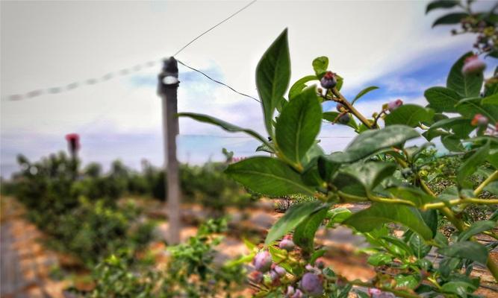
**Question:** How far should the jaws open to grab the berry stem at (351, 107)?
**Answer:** Approx. 3 millimetres

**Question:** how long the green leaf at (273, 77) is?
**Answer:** Approx. 52 millimetres

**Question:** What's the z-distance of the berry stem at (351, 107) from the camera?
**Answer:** Approx. 361 millimetres

